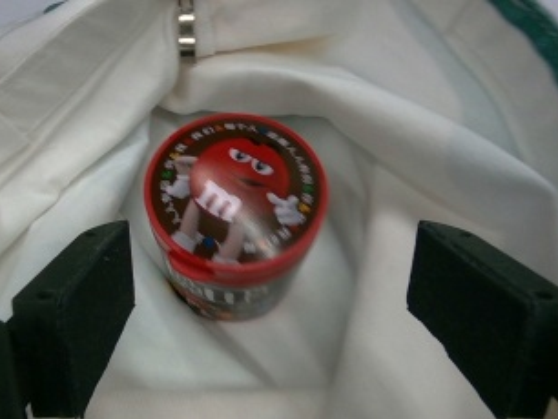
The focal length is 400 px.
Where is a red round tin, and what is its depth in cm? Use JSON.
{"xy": [234, 177], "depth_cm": 13.5}
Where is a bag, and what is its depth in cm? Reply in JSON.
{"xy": [427, 90], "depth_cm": 17.8}
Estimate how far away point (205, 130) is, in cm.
14.6
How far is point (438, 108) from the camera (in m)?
0.17
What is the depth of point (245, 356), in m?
0.17
